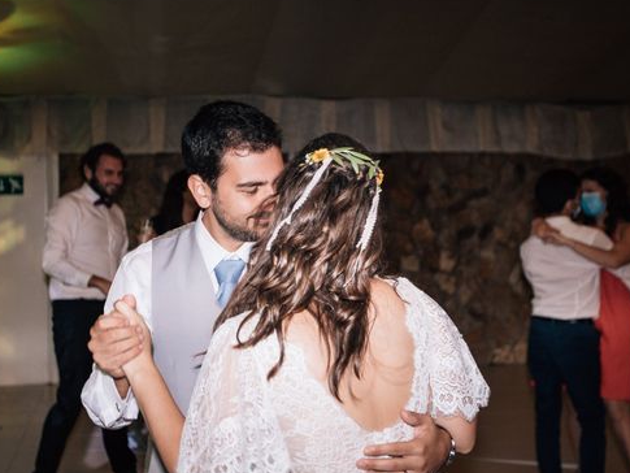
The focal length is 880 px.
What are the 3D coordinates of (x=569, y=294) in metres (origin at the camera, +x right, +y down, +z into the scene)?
(1.09, 0.25, 3.82)

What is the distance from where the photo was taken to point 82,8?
17.5ft

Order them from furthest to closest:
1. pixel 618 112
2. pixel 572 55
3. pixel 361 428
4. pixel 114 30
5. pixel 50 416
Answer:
pixel 618 112, pixel 572 55, pixel 114 30, pixel 50 416, pixel 361 428

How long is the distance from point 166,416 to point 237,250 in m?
0.49

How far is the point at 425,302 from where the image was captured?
1.62 meters

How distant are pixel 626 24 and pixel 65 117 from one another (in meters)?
4.51

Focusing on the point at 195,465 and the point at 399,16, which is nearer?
the point at 195,465

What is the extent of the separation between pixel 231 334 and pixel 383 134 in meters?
6.51

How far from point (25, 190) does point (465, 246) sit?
13.2 ft

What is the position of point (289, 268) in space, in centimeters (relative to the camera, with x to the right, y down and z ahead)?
(-4, 5, 146)

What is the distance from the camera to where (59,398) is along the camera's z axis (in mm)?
3898

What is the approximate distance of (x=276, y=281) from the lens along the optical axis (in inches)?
57.9

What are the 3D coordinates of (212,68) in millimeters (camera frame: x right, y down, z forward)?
(-788, -1292, 6704)

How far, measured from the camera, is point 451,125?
801cm

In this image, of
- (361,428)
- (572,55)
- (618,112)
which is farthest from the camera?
(618,112)

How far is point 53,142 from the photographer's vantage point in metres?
7.40

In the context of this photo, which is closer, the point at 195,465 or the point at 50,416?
the point at 195,465

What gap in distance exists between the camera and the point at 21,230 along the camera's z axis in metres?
7.51

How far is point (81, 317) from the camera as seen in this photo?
421 centimetres

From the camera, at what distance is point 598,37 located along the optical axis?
6.38 m

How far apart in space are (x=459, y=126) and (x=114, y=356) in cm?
682

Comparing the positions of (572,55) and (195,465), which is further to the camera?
(572,55)

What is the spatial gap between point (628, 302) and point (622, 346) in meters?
0.20
